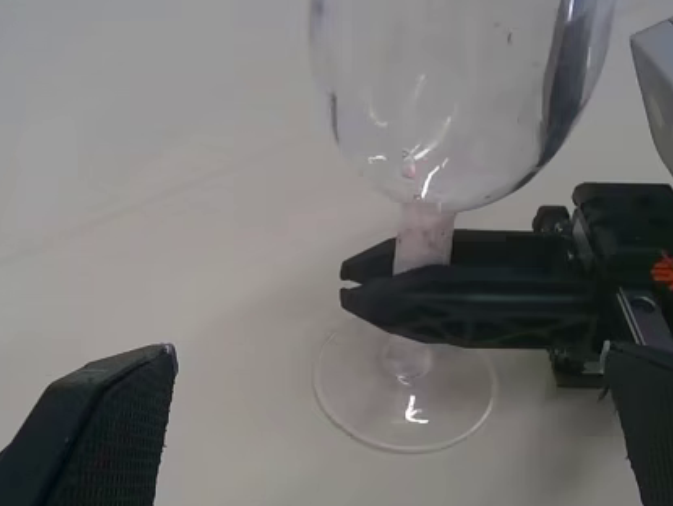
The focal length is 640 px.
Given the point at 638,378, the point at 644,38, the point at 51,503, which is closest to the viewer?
the point at 51,503

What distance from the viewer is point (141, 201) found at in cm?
35.0

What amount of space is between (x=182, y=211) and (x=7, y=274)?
9.1 centimetres

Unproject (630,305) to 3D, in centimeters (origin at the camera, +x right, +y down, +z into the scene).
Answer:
(8.3, 1.5, 18.0)

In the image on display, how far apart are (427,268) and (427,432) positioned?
7.0 cm

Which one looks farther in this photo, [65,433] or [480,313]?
[480,313]

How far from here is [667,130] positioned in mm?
168

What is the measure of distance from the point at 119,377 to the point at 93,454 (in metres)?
0.01

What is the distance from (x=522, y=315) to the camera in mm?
194

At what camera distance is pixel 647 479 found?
0.09 metres

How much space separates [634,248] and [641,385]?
0.10 metres

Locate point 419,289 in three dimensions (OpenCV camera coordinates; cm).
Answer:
(2.6, 1.1, 20.0)

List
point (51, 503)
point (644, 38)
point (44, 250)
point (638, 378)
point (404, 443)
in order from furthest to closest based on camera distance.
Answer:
point (44, 250) > point (404, 443) > point (644, 38) > point (638, 378) > point (51, 503)

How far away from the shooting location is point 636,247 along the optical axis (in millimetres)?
184

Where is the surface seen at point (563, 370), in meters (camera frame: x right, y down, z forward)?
(0.085, 0.044, 0.237)

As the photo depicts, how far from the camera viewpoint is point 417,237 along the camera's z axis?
19.4 cm

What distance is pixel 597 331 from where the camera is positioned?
193 millimetres

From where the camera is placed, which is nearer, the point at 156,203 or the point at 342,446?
the point at 342,446

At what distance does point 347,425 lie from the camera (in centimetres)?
23.6

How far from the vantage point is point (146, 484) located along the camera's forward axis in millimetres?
86

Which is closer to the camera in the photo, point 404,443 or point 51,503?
point 51,503

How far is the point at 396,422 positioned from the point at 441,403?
0.066 feet

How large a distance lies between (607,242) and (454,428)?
0.09 metres
